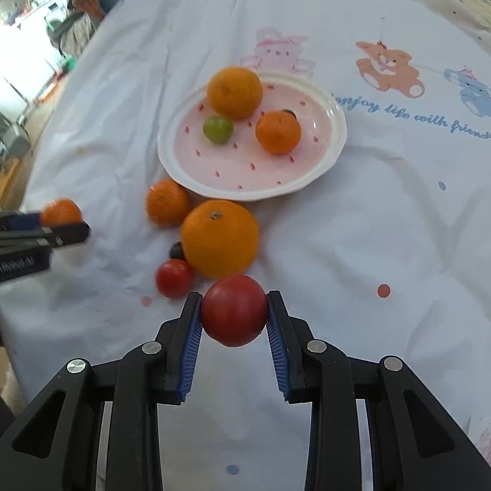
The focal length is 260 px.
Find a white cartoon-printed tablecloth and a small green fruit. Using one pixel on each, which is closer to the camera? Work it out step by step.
White cartoon-printed tablecloth: at (411, 228), depth ≈ 18.5 cm
Small green fruit: at (218, 129), depth ≈ 25.4 cm
Depths: 18.5 < 25.4
Closer to the camera: white cartoon-printed tablecloth
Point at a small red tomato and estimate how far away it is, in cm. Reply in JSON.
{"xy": [175, 278], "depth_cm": 19.4}
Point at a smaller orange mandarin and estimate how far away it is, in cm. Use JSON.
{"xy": [278, 132], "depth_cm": 22.6}
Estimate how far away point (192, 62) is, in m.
0.325
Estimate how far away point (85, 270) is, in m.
0.226
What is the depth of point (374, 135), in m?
0.226
